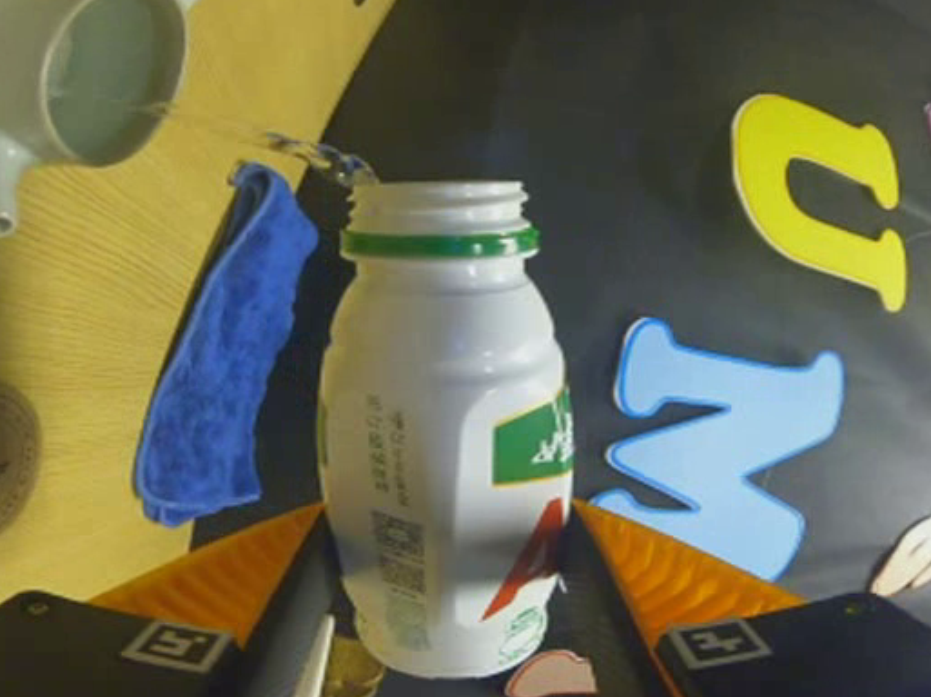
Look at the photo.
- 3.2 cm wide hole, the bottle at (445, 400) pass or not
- nope
